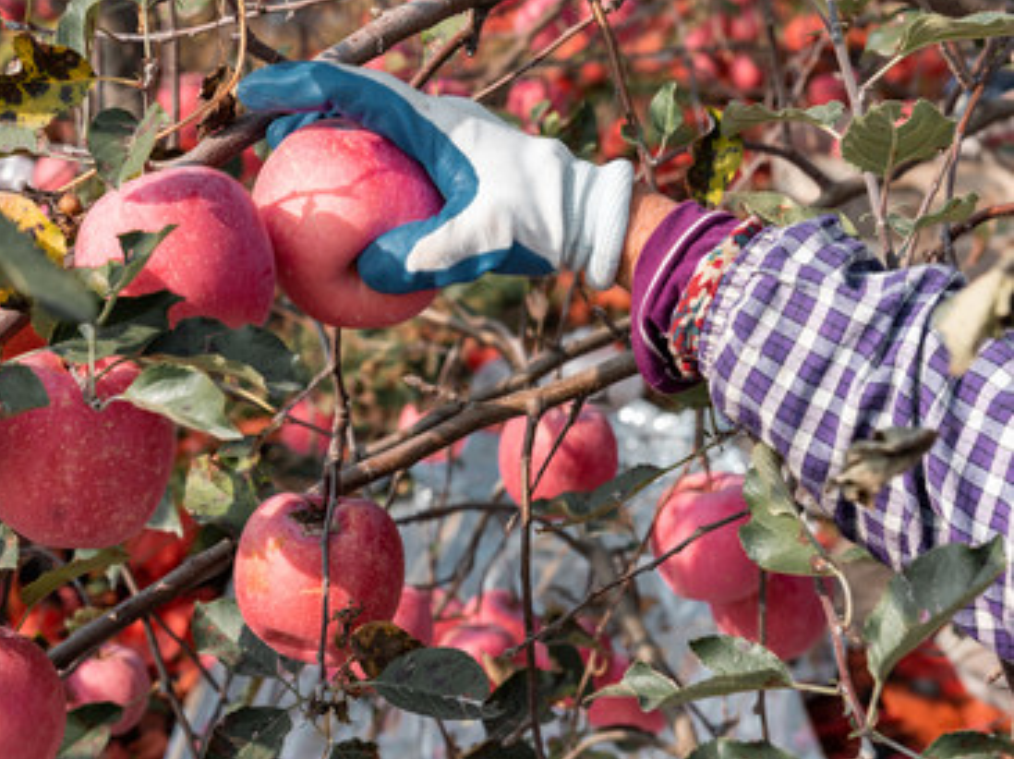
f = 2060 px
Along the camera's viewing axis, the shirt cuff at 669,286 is 982 mm out.
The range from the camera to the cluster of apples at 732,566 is 1189 mm.
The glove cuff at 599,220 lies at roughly 1016 mm from the camera.
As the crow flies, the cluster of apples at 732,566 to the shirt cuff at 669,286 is 273 mm.
